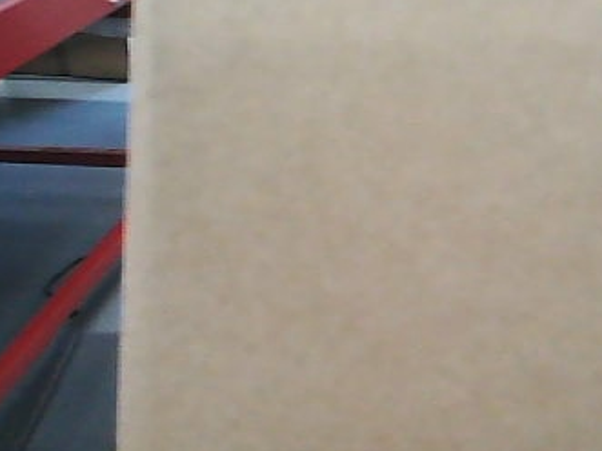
Judging from the image, how far is the spot at (393, 357) from the plain tan cardboard box at pixel (391, 173)? Reply in plain English.
Answer: Straight line: 1.7 centimetres.
Judging from the image, how far is the spot at (551, 133) from the spot at (401, 111)? Reply in plain English.
Answer: Straight line: 1.4 centimetres.
Judging from the image, how far is the spot at (226, 308) from the spot at (337, 84)? Reply in plain English.
Answer: Straight line: 2.3 centimetres.
Judging from the image, how far is the spot at (368, 133) from the spot at (390, 311)? Reply in plain English.
Answer: Straight line: 1.6 centimetres.
What distance separates the plain tan cardboard box at pixel (391, 173) from the camera? Reply in plain English.
Answer: Estimated at 8.3 centimetres.
Depth to the spot at (401, 111), please. Reply in plain English.
Answer: Looks like 8.3 centimetres.
